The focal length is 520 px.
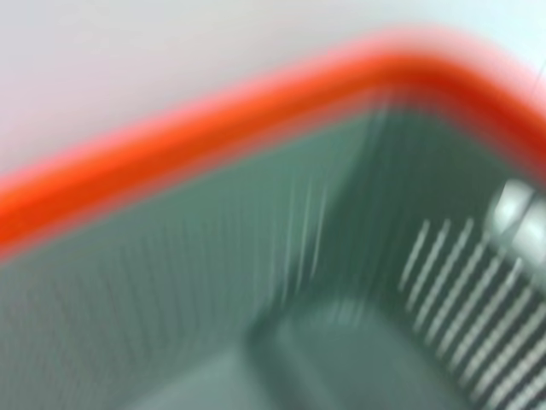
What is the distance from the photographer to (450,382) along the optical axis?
1.237 feet

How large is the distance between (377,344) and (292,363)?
6.7cm

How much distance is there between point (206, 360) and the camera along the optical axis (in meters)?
0.38

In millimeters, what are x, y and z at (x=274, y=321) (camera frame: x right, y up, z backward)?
(5, -86, -398)

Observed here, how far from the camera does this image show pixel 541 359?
1.041ft

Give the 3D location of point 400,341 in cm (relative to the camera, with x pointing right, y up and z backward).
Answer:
(10.1, -10.0, -39.6)

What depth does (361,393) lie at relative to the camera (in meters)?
0.37

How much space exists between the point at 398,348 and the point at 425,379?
0.091 feet

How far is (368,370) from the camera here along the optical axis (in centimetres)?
37.7

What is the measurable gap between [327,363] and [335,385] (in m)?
0.02

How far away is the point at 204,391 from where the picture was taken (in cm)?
35.5

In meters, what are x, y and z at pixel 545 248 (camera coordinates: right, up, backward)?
(0.150, -0.021, -0.284)

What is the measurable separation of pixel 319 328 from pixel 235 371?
0.07 meters

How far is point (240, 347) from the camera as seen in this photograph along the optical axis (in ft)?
1.27

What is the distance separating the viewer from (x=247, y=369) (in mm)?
378

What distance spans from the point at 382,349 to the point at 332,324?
0.135 feet

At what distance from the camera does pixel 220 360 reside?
1.246ft
